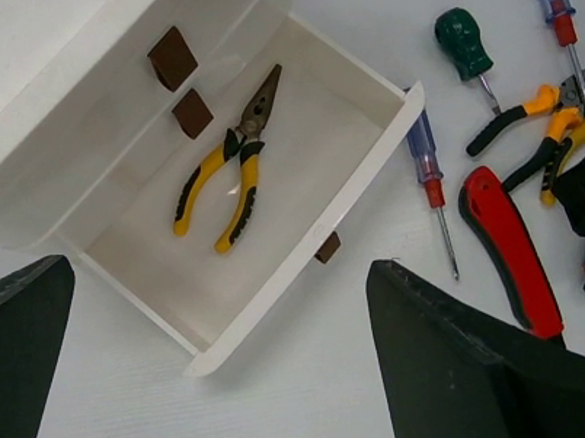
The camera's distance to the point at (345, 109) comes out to 491 mm.
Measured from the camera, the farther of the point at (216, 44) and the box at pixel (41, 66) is the point at (216, 44).
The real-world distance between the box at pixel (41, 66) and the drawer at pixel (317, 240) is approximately 222 mm.
